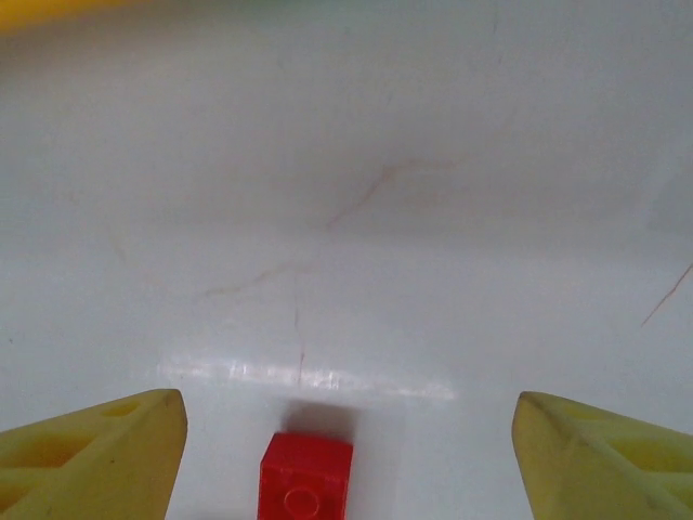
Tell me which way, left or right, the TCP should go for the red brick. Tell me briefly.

Looks like left.

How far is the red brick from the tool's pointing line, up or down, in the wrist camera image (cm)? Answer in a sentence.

Nudge it 6.4 cm down.

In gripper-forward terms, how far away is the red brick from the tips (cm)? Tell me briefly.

3.0 cm in the pointing direction.

